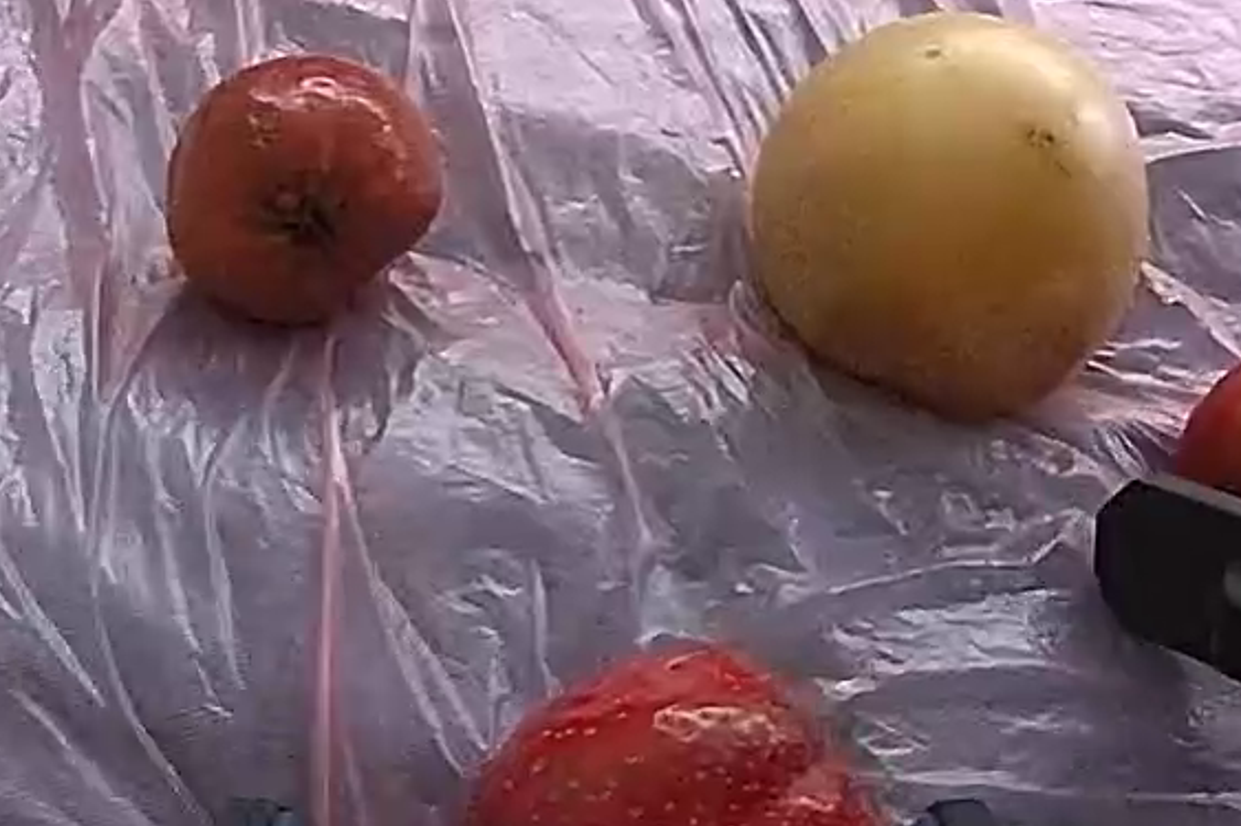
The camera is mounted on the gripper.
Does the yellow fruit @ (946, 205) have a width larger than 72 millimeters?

No.

